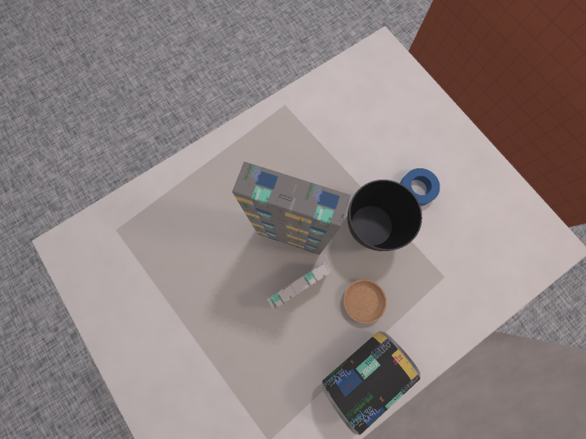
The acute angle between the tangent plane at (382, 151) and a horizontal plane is 0 deg.
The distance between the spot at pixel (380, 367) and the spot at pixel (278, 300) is 5.9 in.
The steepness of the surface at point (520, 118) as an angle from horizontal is 90 deg.
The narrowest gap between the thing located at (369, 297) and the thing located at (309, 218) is 2.5 in.
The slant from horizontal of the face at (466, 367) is 90 deg.
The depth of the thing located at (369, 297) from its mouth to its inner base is 0.4 in.
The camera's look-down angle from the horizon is 77 deg.
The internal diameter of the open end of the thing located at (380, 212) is 3.7 in.
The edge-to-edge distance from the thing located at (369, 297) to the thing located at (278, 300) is 1.4 in.
